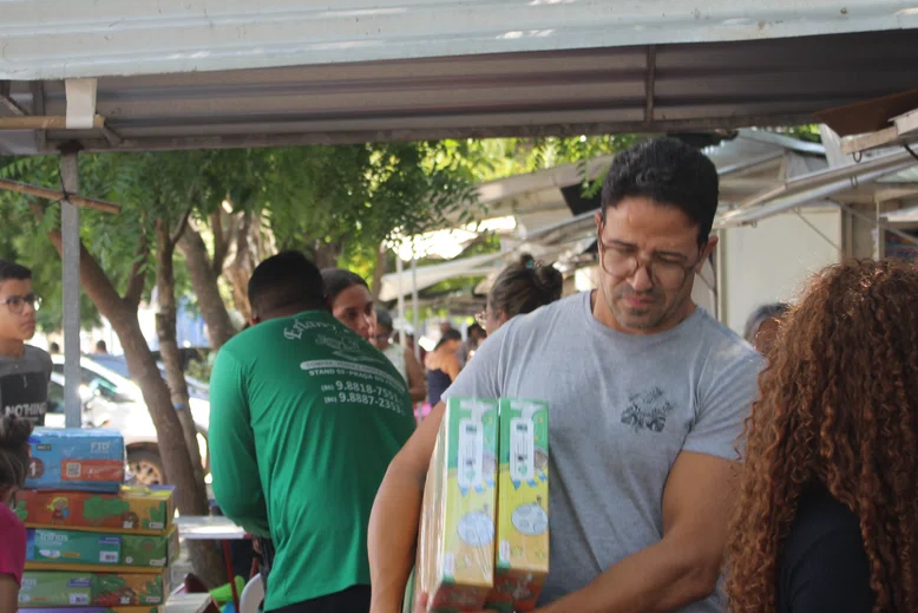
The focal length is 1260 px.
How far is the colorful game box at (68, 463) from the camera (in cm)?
441.0
